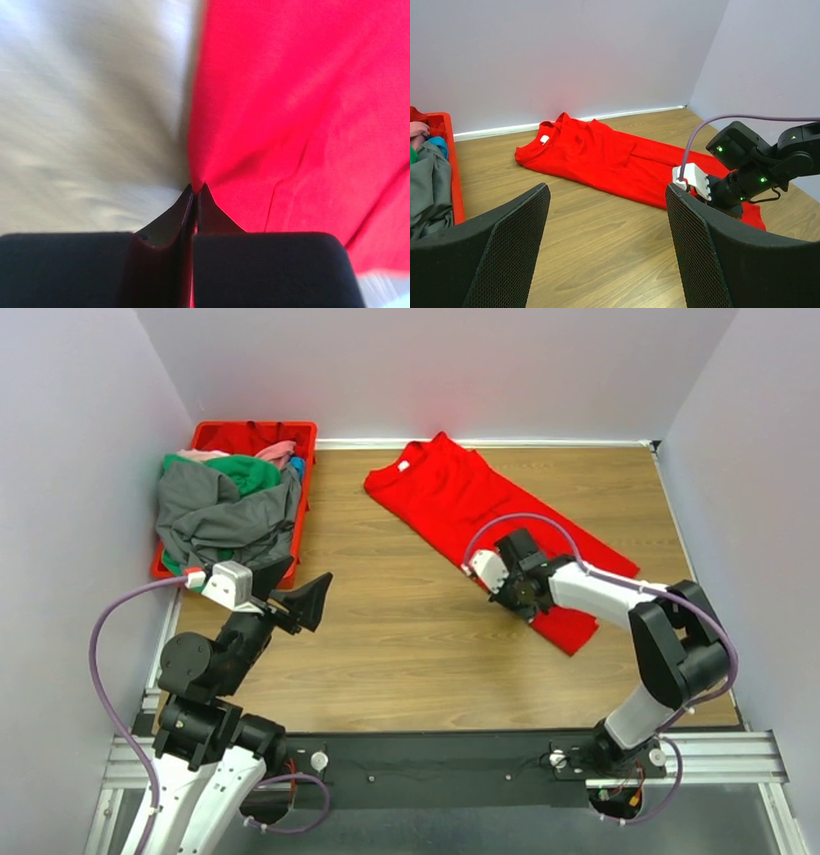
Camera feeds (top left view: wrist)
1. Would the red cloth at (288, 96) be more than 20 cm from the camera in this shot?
No
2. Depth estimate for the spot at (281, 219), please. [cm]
17.5 cm
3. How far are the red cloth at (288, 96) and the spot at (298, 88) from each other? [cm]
0.6 cm
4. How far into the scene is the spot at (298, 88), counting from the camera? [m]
0.129 m
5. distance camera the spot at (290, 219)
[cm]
17.6 cm
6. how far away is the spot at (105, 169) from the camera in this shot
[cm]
13.2 cm
